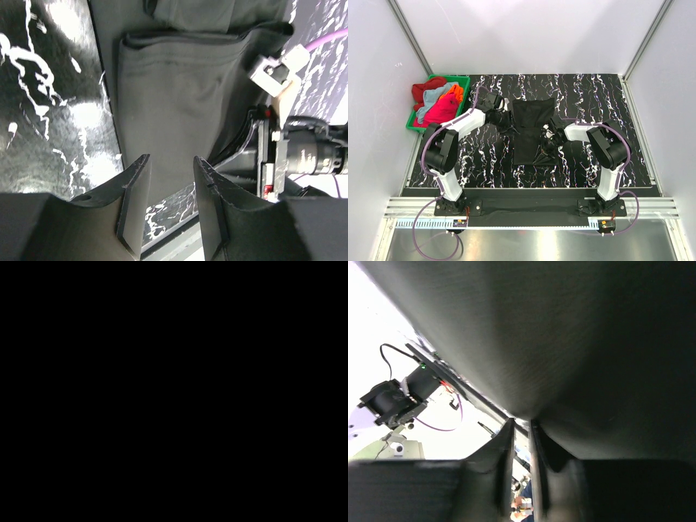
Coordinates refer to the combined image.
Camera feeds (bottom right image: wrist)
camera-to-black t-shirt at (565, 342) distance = 7.4 centimetres
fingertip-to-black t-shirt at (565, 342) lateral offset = Right 1.6 centimetres
